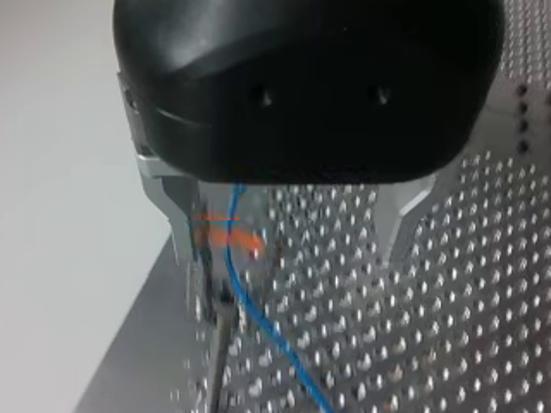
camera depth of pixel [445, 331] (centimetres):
35.6
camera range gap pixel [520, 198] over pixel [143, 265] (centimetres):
8.7
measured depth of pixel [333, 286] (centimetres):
36.5
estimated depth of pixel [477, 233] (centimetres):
41.7
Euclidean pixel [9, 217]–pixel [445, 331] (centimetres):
31.8
